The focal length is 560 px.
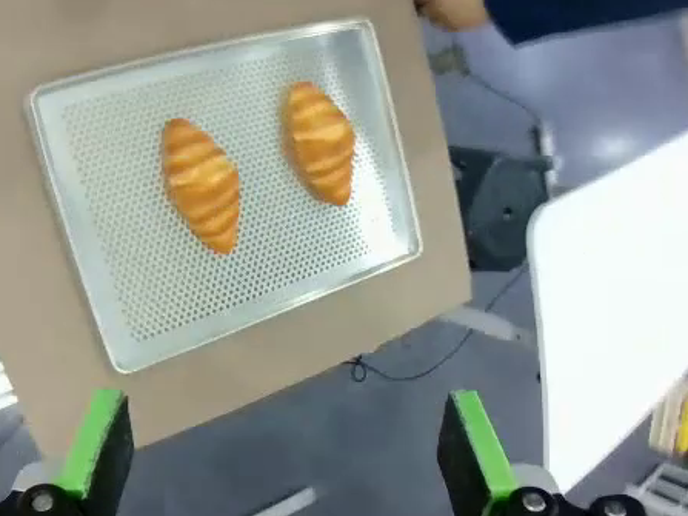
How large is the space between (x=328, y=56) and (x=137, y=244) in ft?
1.01

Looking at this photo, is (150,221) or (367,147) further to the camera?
(367,147)

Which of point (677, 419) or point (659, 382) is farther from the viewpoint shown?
point (677, 419)

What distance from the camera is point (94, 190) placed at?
517 mm

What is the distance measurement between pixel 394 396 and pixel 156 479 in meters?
0.84

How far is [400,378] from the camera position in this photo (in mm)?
1872

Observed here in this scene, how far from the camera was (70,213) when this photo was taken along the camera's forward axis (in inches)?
19.95

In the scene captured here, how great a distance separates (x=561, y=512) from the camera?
0.09 metres

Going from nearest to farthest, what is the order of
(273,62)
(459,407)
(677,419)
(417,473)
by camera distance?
(459,407), (273,62), (417,473), (677,419)

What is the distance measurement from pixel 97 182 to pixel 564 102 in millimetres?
2151

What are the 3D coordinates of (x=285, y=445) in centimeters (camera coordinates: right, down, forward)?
(-17.7, 59.5, 169.0)

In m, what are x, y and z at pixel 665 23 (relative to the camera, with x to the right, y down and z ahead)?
(1.884, -1.307, 2.637)

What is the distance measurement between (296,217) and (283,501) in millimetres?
1371

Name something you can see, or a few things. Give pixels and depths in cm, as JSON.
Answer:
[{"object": "tray", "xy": [150, 307], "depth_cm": 56.0}]

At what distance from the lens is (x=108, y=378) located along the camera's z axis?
0.55m

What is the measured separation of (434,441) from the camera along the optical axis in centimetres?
201.2

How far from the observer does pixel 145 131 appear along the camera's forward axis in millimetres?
535

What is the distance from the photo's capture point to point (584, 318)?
941 millimetres
